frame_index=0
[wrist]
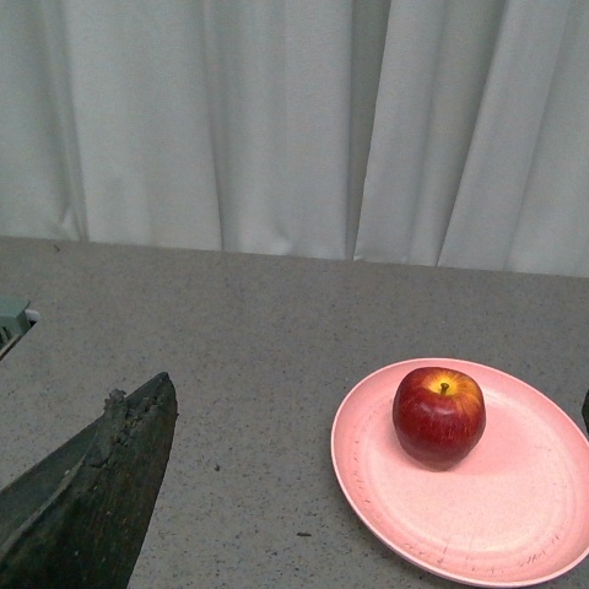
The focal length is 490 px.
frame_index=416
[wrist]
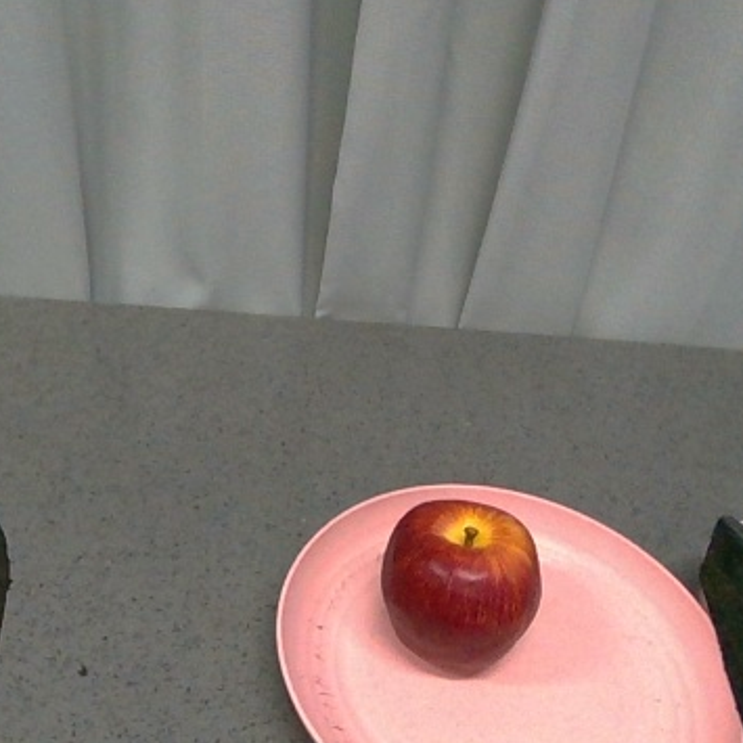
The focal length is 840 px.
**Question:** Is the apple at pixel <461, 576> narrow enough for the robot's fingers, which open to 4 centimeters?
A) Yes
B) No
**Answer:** B

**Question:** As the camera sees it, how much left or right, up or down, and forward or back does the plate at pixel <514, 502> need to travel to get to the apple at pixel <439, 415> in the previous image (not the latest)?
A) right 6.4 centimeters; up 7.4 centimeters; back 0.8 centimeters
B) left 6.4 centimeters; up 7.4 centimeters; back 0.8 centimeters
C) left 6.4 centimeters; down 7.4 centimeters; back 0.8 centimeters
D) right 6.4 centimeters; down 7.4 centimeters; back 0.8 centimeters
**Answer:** B

